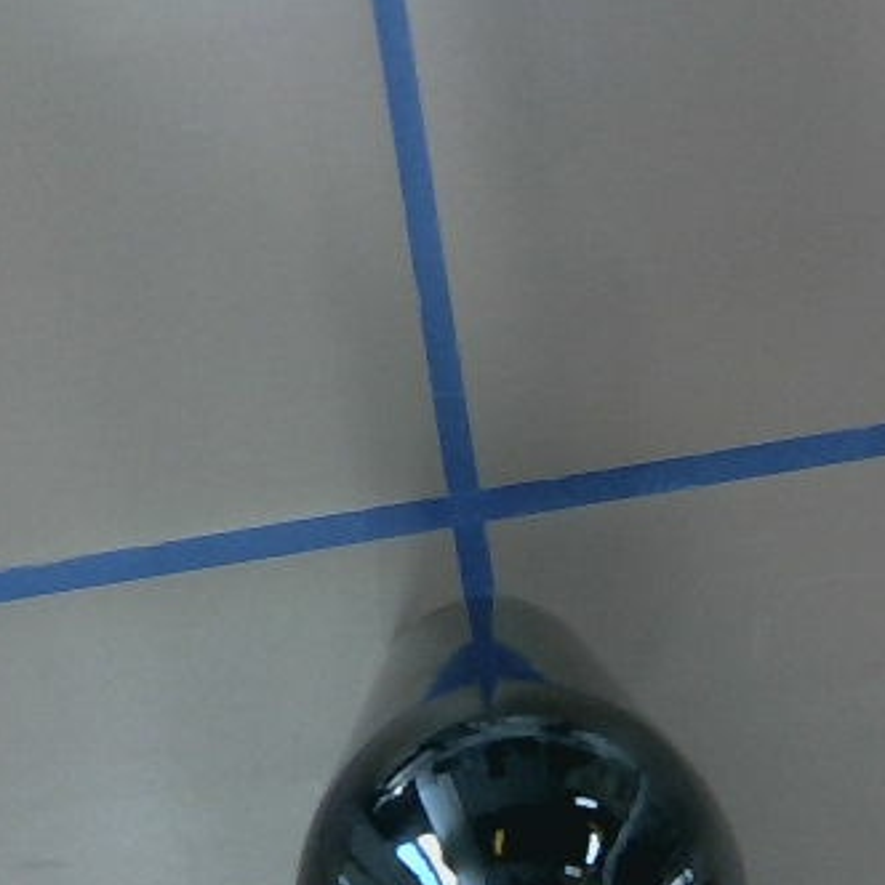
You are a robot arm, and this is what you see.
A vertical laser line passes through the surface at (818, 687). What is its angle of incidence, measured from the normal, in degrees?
0 deg.

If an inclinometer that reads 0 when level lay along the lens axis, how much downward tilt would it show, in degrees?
87 deg.

